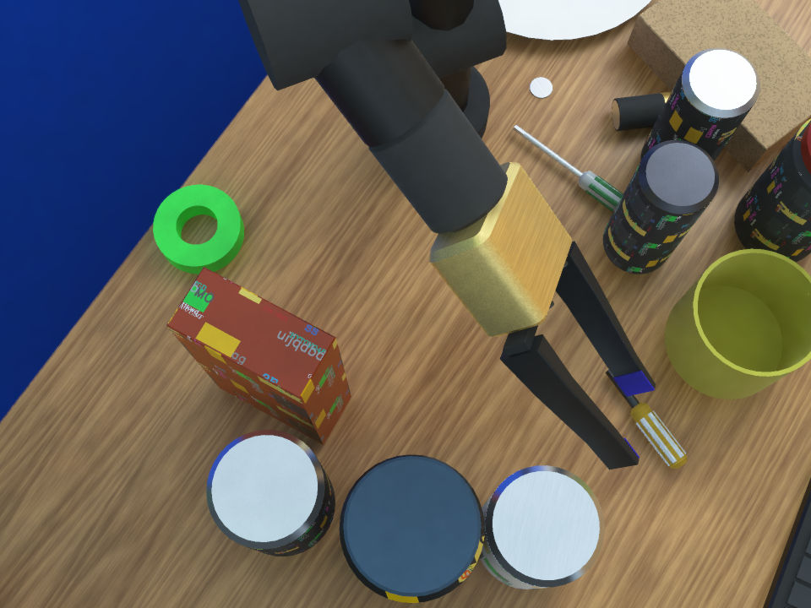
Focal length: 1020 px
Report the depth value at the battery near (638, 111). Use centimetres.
~80.0 cm
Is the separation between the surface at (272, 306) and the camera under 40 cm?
No
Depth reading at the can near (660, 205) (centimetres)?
~66.4 cm
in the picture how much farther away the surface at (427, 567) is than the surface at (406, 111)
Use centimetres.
~9.5 cm
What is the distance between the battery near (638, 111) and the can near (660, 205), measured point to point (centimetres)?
~16.3 cm
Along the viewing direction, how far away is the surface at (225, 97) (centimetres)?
~159.0 cm
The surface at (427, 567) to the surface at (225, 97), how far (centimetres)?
~114.8 cm
